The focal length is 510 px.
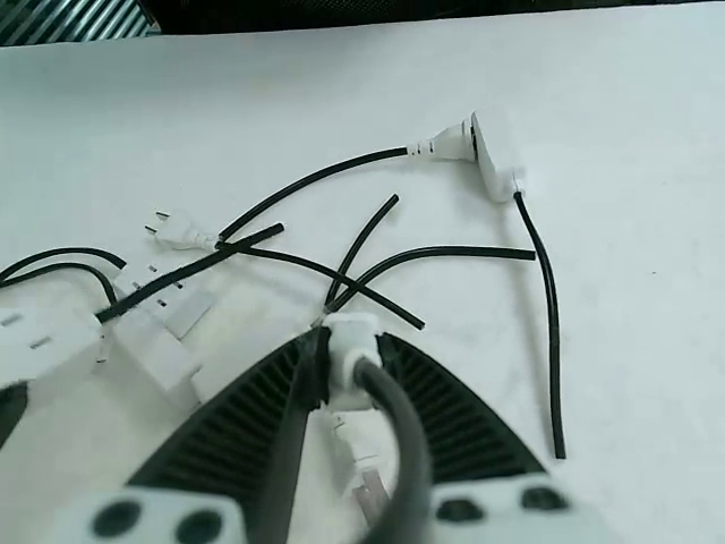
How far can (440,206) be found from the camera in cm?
29.0

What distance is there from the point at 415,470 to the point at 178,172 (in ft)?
1.036

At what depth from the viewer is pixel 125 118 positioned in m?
0.399

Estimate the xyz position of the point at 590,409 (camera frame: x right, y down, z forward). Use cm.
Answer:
(9.9, 6.1, 21.8)

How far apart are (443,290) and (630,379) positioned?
0.091 meters

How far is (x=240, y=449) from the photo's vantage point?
0.091 m

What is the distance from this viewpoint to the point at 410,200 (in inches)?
11.69

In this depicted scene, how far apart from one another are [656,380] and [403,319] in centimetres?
11.0

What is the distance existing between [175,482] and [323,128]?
29.3cm

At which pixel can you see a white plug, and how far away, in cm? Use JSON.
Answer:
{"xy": [340, 337], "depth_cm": 12.9}

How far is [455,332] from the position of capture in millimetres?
248

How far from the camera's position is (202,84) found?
402mm

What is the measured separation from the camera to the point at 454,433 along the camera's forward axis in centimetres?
9.3

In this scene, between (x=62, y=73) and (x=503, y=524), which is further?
(x=62, y=73)

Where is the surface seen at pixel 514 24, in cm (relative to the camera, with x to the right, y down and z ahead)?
(11.1, -16.8, 36.1)

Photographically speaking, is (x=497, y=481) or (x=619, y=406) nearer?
(x=497, y=481)

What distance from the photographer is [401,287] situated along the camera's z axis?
268 mm

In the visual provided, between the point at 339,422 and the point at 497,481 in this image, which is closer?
the point at 497,481
